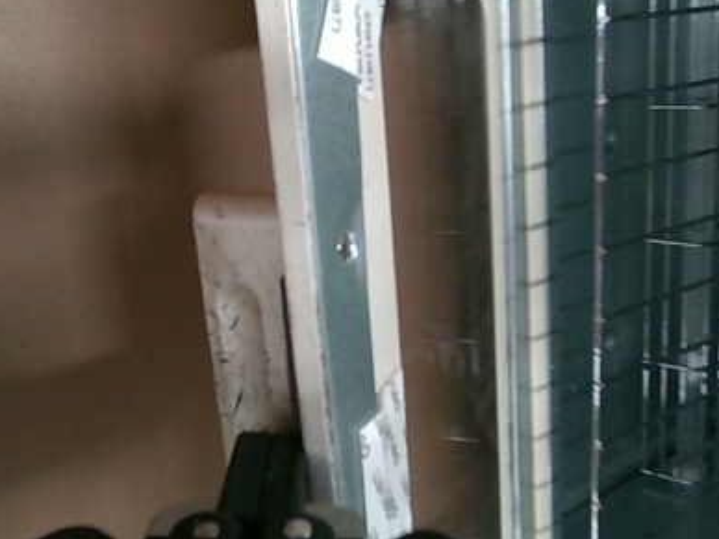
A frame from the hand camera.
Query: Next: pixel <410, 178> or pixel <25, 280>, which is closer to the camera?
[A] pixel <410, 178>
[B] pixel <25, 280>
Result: B
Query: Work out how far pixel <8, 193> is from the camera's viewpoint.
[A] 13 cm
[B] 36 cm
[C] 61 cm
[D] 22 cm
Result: D
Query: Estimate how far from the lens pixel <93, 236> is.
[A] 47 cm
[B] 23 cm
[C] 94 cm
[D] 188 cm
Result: B
